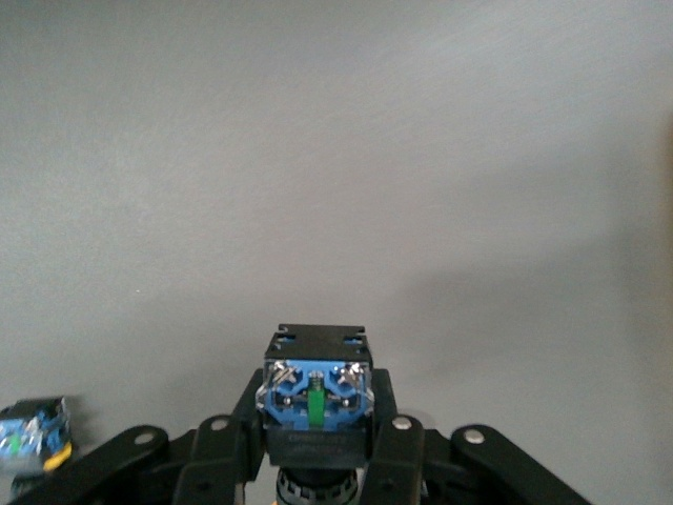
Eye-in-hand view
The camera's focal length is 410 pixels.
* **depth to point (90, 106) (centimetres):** 25.1
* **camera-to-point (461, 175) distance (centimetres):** 26.2
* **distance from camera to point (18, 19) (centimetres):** 24.1
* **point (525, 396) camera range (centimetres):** 29.2
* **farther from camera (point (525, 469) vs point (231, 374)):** point (231, 374)
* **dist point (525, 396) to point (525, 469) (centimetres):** 22.3
